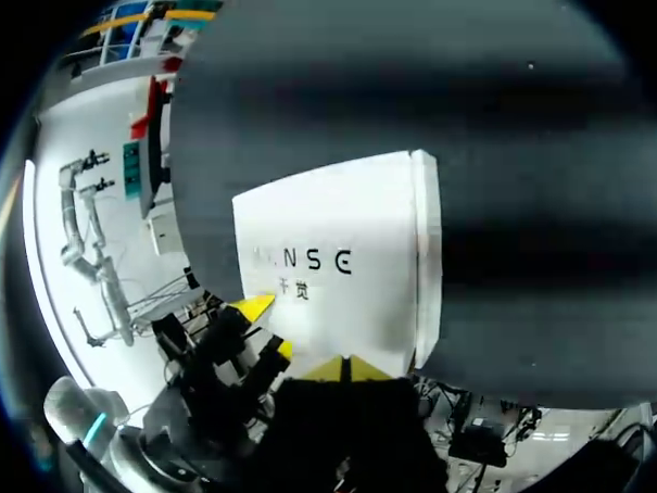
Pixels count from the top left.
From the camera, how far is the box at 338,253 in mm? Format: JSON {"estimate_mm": 152}
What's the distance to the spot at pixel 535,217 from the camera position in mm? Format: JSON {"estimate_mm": 98}
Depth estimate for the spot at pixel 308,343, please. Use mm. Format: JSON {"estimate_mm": 185}
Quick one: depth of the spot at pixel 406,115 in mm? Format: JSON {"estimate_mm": 138}
